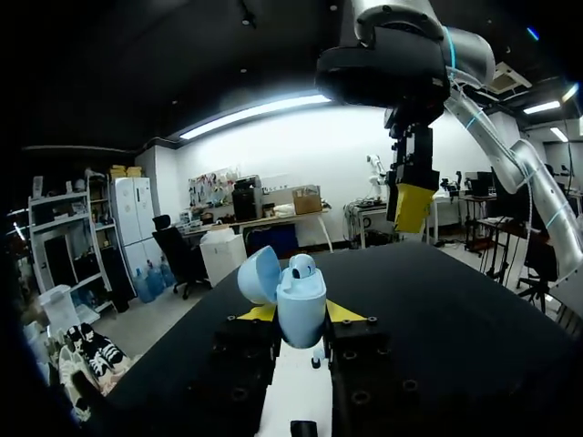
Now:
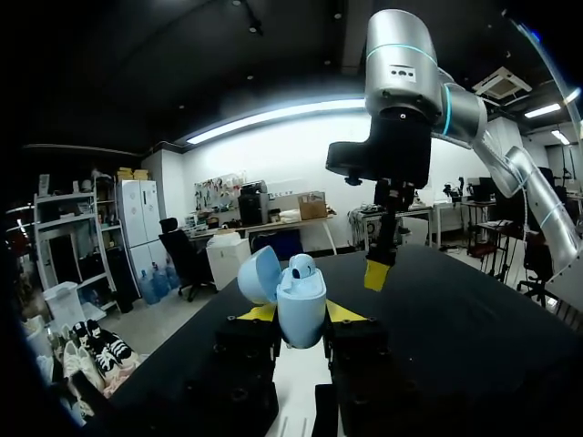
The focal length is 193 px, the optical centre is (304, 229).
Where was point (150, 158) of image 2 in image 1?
[144, 155]
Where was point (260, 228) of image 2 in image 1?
[255, 224]
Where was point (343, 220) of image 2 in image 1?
[339, 214]
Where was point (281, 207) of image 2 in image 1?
[275, 201]
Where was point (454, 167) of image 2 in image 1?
[453, 160]
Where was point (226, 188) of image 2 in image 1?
[220, 183]
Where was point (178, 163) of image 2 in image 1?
[171, 159]
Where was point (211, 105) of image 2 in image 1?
[204, 99]
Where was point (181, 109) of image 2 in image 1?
[174, 104]
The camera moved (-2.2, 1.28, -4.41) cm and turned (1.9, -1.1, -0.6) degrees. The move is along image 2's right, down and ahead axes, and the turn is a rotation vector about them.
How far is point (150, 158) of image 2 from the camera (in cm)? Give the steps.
In image 1: (144, 155)
Lens distortion: too large to triangulate
Depth by eye ≈ 276.1 cm
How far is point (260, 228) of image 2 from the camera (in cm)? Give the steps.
In image 1: (255, 224)
Lens distortion: small
With the camera's turn undone = (255, 224) rotated by (-1.9, 1.1, 0.6) degrees = (259, 230)
Disparity in y = 230 − 228 = 2 px, too small to triangulate
Depth by eye ≈ 270.2 cm
